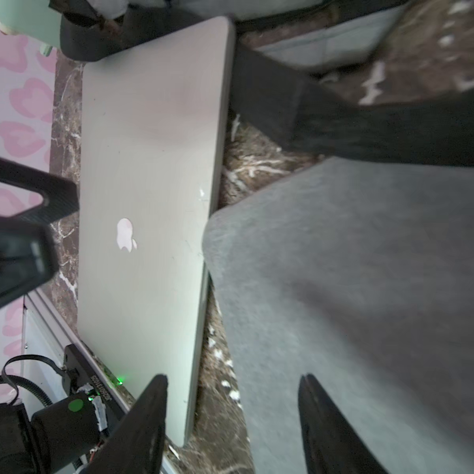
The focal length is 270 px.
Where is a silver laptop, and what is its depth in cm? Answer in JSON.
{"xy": [156, 91], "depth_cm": 21.4}
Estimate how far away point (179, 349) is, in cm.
21.9
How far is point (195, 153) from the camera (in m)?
0.191
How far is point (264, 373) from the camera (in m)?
0.150
